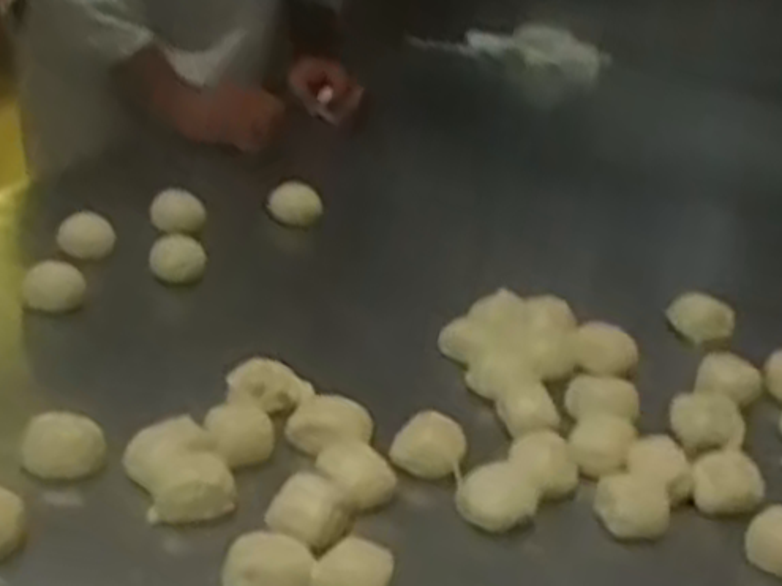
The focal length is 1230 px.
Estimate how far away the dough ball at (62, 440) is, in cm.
90.0
